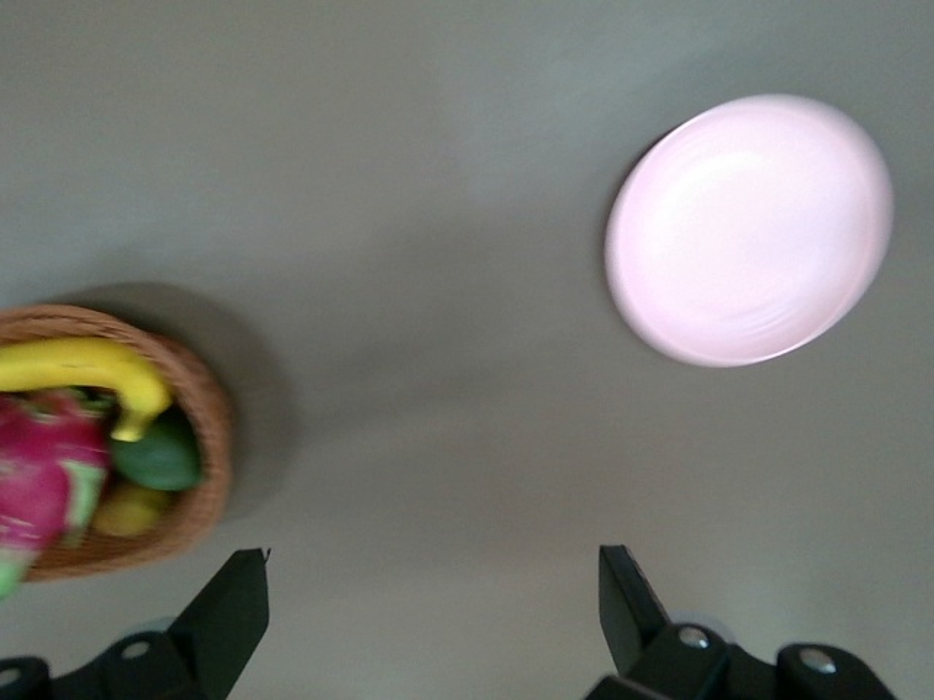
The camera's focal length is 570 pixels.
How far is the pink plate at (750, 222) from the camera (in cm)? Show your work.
Physical span ≈ 22.2 cm
Edge pixels: (622, 310), (877, 150)
Span in pixels = √((877 - 622)² + (310 - 150)²) = 301 px
Distance from the camera = focal length × physical span / span in pixels = 570 × 22.2 / 301 = 42.0 cm
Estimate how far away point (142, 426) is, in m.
0.430
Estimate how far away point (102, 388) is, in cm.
49.0
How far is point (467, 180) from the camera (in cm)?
44.8
